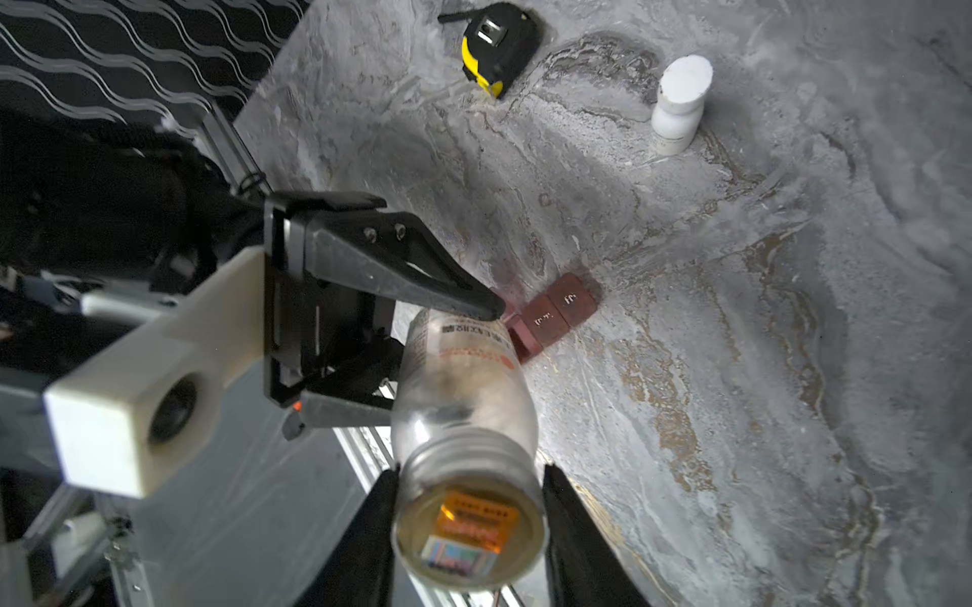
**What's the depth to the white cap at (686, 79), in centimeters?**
Approximately 22.8cm.

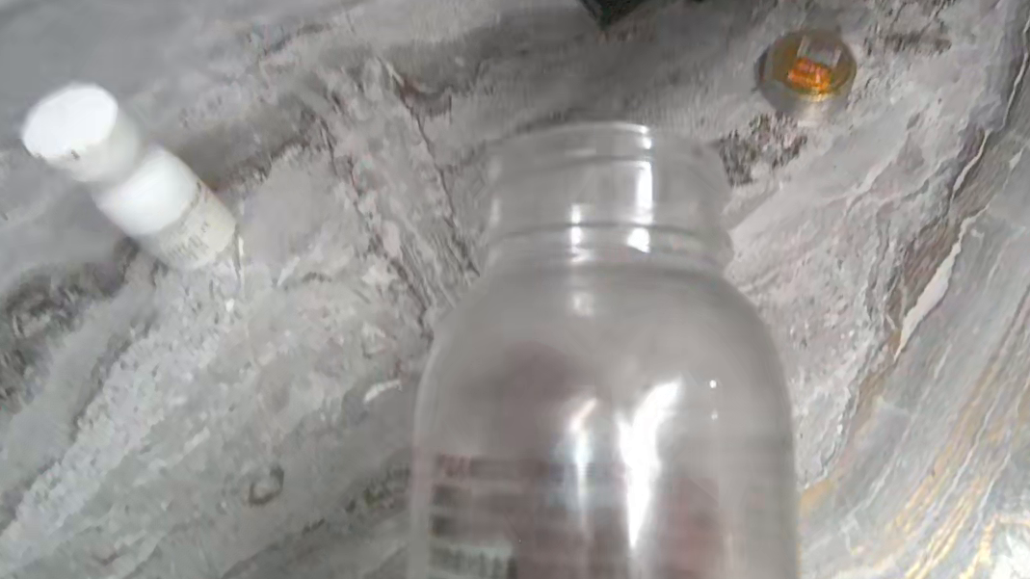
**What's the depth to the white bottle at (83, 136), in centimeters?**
Approximately 21.7cm.

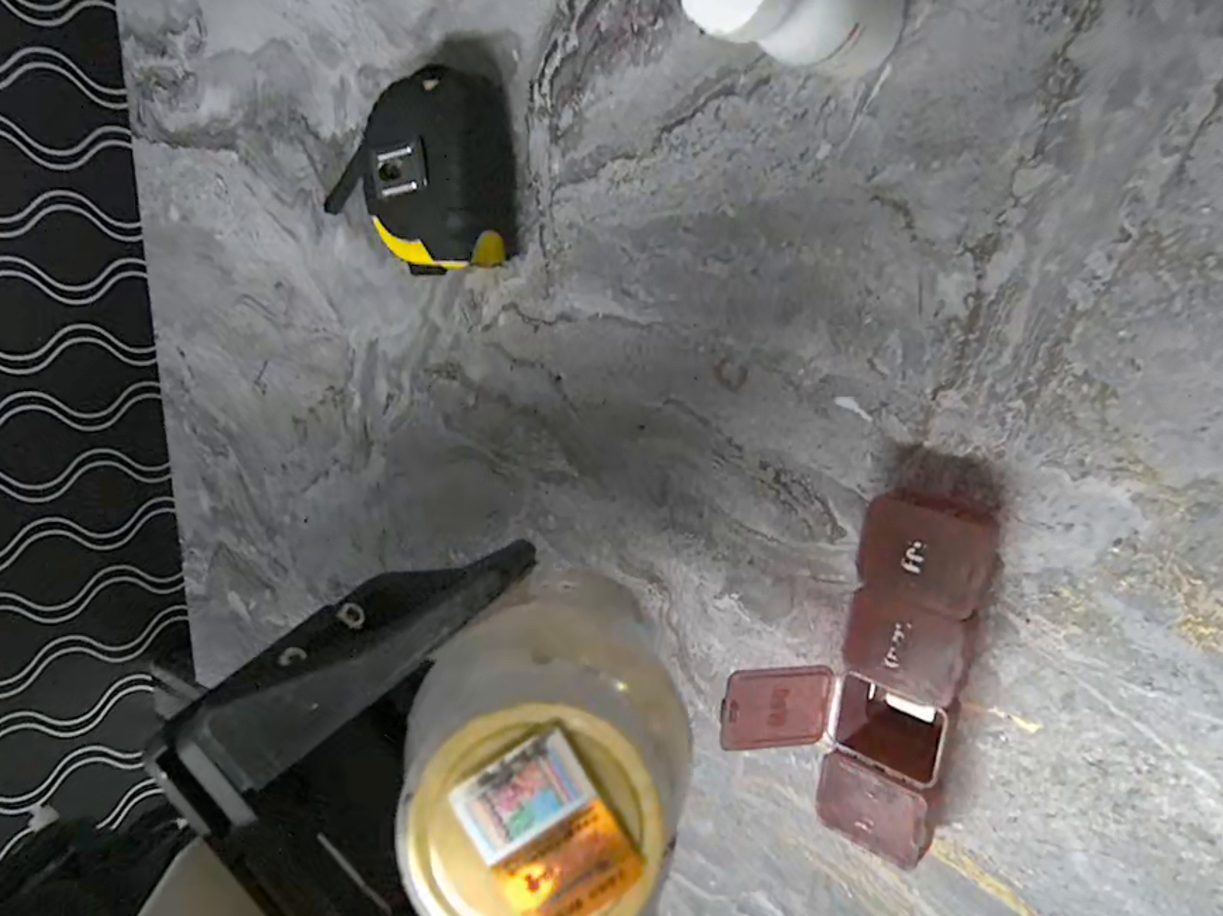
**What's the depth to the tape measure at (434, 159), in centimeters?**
Approximately 38.2cm.

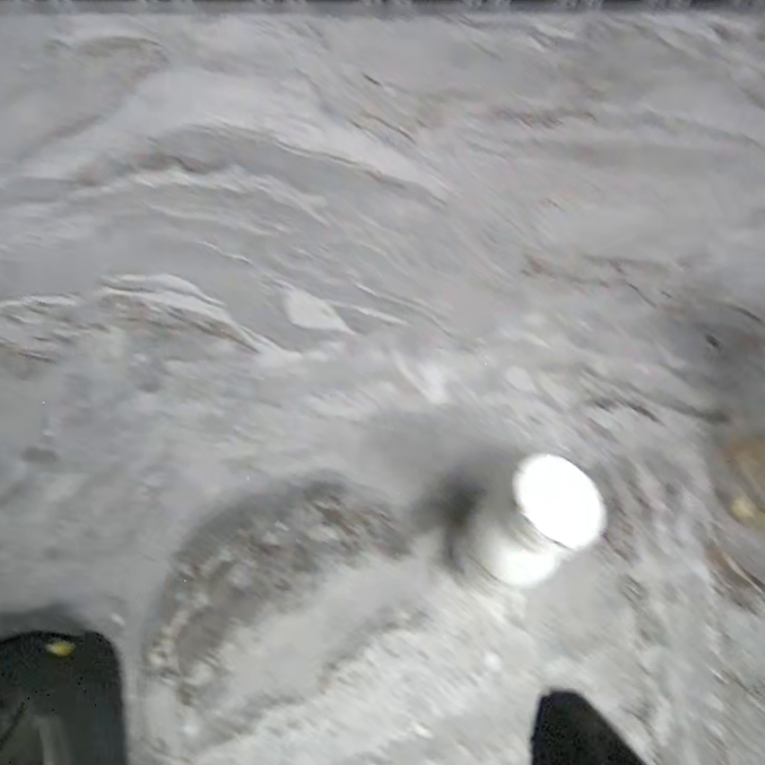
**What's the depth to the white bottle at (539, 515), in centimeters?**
Approximately 26.3cm.

